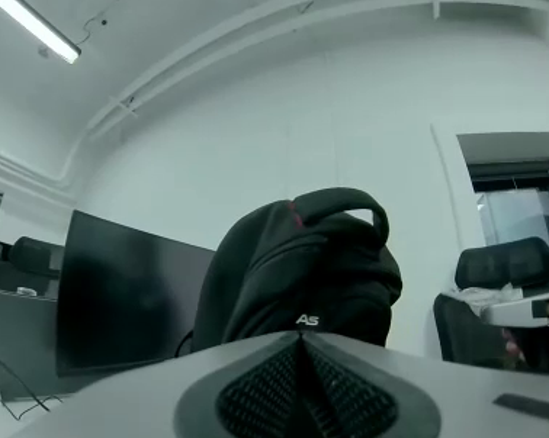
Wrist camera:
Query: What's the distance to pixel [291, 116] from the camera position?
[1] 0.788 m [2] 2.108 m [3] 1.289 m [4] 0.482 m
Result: [3]
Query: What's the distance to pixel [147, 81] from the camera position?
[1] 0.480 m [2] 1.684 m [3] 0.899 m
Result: [2]
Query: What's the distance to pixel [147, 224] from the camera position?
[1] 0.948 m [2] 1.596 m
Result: [2]
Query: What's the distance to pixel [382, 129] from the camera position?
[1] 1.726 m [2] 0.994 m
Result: [2]
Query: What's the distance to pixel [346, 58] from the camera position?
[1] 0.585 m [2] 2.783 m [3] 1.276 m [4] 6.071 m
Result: [3]
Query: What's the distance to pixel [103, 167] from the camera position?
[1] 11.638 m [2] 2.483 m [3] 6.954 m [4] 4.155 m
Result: [2]
